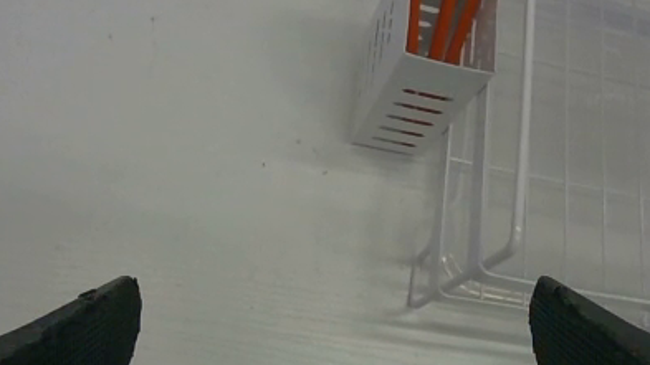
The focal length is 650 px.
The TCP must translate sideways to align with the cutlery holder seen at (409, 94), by 35 millimeters to the right.
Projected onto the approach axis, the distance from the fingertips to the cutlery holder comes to 200 millimeters.
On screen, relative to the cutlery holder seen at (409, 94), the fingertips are lower.
